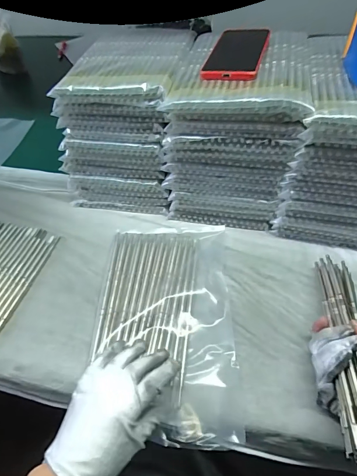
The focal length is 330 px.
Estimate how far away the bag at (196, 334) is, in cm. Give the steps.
Endpoints: (154, 233), (174, 446)
Actual size: about 29.5 cm
Size in the image = sqrt((174 - 154)^2 + (446 - 233)^2) = 214 px
Distance = focal length * actual size / size in the image = 330 * 29.5 / 214 = 45.5 cm
